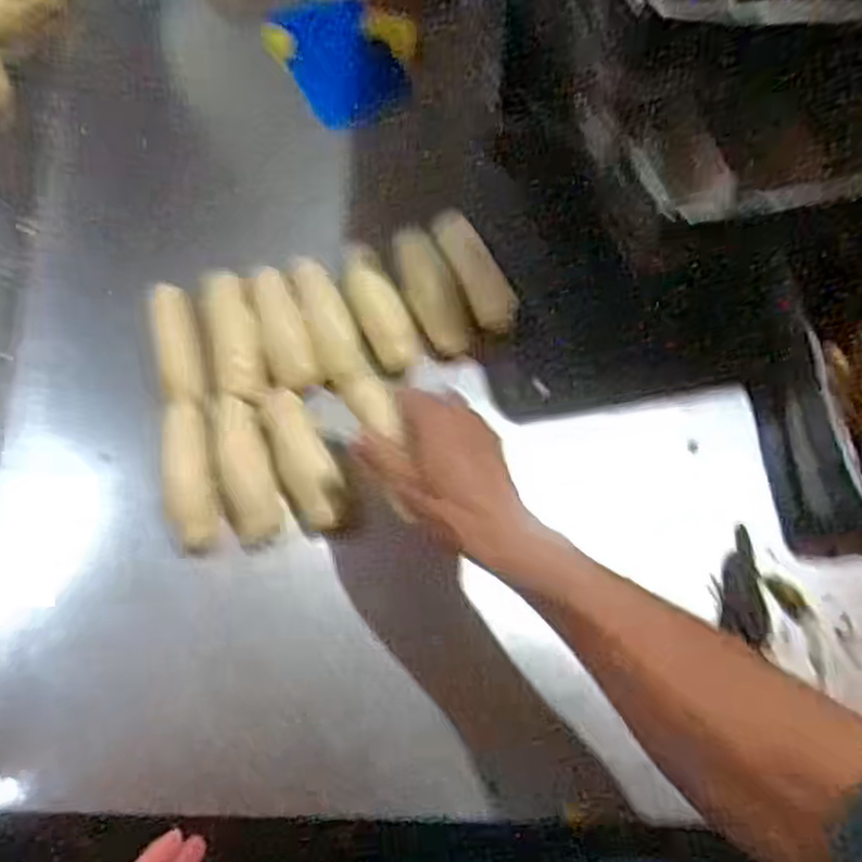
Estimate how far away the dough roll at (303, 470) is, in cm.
57.8
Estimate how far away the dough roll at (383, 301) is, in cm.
61.5
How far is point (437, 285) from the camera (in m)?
0.61
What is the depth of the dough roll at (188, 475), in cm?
58.1
